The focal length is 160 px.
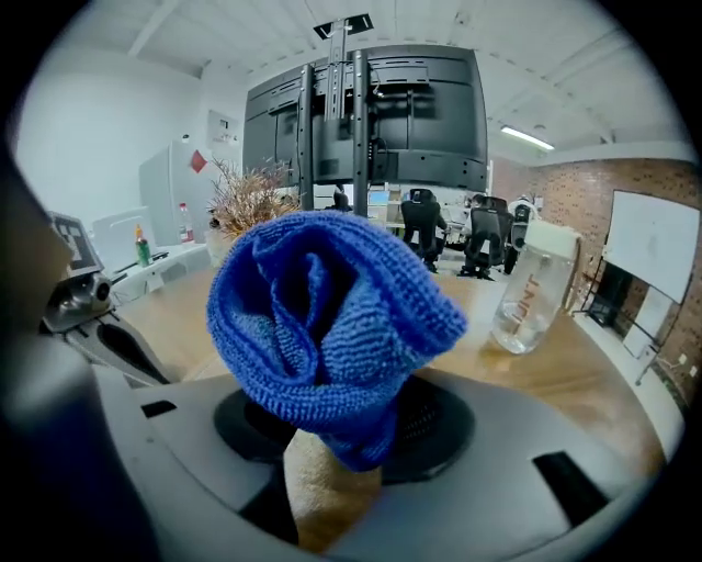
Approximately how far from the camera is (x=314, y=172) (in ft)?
1.932

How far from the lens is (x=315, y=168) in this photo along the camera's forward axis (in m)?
0.581

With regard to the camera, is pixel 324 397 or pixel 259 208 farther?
pixel 259 208

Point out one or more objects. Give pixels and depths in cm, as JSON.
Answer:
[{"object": "blue cloth", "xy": [328, 319], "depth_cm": 6.2}]

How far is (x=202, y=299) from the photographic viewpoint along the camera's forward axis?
0.274 m

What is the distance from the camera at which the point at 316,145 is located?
544 mm

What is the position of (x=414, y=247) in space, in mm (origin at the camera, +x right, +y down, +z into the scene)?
(801, -399, 1951)

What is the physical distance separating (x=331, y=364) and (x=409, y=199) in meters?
2.090

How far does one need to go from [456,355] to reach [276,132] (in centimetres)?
103.3

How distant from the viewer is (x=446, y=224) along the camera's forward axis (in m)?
1.868

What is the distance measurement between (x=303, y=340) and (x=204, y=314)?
292 mm

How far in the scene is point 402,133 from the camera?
466 millimetres

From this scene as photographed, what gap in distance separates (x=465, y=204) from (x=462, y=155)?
2878mm

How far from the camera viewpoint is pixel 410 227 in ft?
6.023

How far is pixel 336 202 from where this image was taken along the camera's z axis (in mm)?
1622

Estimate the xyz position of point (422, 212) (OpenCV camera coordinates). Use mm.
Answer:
(806, -738, 1655)

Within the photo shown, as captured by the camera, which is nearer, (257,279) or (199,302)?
(257,279)
